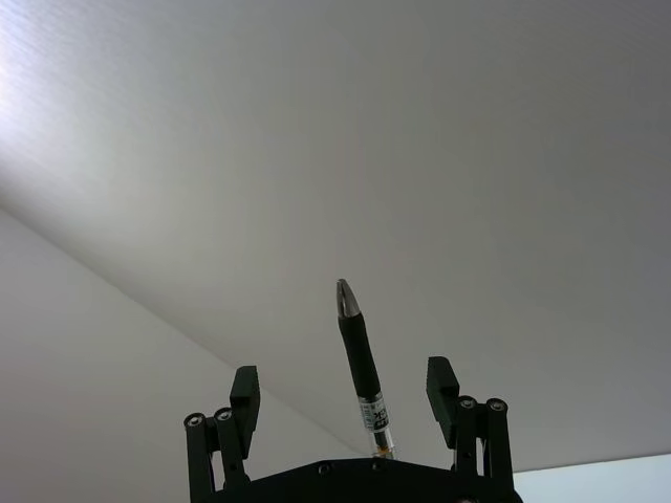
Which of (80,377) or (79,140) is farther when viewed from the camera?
(80,377)

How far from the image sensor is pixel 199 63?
31.2 centimetres

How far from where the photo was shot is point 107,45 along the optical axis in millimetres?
347

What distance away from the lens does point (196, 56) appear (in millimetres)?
308

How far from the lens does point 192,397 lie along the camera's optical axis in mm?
755

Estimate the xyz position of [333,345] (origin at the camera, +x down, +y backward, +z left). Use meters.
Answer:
(0.128, -0.564, -0.002)

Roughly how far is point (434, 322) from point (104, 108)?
402 millimetres

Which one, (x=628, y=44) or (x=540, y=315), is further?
(x=540, y=315)

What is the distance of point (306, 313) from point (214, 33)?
34.7cm

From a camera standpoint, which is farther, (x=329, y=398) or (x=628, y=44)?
(x=329, y=398)

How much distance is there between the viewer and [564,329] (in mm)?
347

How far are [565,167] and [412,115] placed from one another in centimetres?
9.9

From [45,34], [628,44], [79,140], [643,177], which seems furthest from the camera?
[79,140]

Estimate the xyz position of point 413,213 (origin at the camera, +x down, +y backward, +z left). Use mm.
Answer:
(-31, -333, -65)

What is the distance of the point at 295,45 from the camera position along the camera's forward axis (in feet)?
0.876

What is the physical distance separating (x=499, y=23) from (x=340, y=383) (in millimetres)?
549

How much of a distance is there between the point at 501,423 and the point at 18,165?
2.432 ft

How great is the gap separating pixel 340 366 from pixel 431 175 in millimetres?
384

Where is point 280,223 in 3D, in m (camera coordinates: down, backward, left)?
(-0.029, -0.421, 0.053)

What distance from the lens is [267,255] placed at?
18.77 inches

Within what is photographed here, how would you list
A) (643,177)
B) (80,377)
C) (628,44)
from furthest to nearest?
1. (80,377)
2. (643,177)
3. (628,44)

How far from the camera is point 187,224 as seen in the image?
50.9cm

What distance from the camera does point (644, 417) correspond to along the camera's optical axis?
37.6 centimetres
